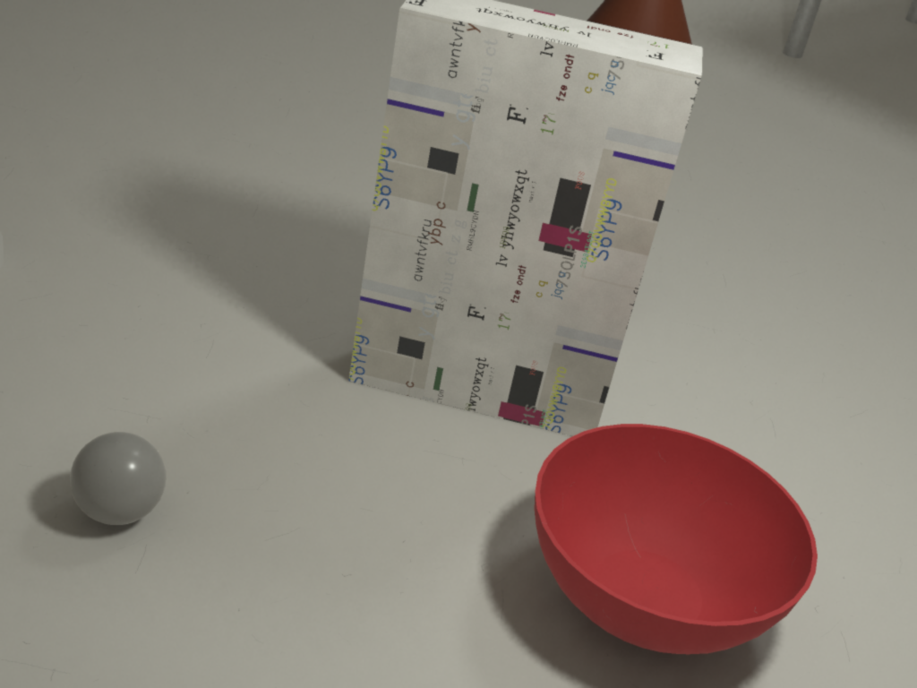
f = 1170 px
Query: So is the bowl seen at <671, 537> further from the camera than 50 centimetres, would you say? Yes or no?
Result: Yes.
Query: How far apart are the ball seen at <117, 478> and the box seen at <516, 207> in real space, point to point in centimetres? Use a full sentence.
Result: The real-world distance between the ball seen at <117, 478> and the box seen at <516, 207> is approximately 30.6 centimetres.
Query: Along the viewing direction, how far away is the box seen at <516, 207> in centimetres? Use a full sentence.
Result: In this image, the depth of the box seen at <516, 207> is roughly 77.9 centimetres.
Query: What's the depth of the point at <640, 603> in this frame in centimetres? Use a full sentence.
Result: The distance from the camera to the point at <640, 603> comes out to 73.8 centimetres.
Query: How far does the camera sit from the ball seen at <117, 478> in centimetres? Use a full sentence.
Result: The camera sees the ball seen at <117, 478> at a depth of 69.2 centimetres.
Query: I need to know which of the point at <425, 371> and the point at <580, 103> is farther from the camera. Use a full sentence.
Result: Seen from the camera, of the point at <425, 371> and the point at <580, 103> the further one is the point at <425, 371>.
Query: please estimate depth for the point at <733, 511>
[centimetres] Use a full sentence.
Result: The distance from the camera to the point at <733, 511> is 77.5 centimetres.
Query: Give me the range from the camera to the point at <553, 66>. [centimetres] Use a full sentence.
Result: The distance from the camera to the point at <553, 66> is 72.2 centimetres.
